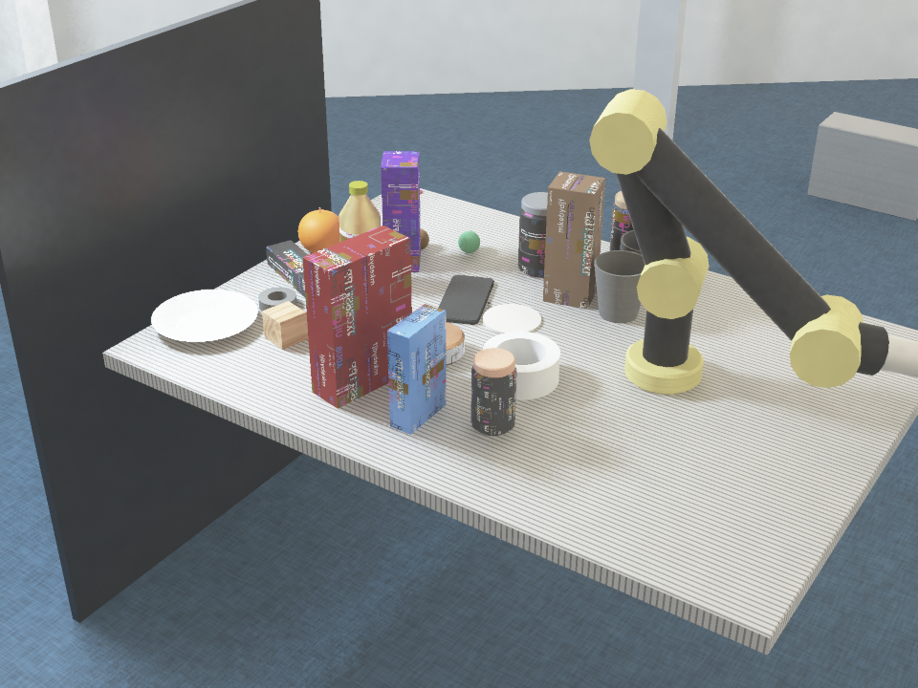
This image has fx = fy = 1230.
In camera coordinates, the plate seen at x=204, y=315 has a depth of two hundred centimetres.
The coaster seen at x=512, y=318 is at a depth of two hundred centimetres.
Relative to the camera, the phone seen at x=466, y=298 sits at a depth of two hundred five centimetres.
Between the spot at pixel x=721, y=417 and the spot at pixel x=194, y=631, the lens is nearest to the spot at pixel x=721, y=417.
Between the box seen at x=355, y=311 and the coaster seen at x=512, y=318, the distance is thirty-six centimetres.
The spot at pixel x=721, y=417 and the phone seen at x=466, y=298 are forty-nine centimetres apart.
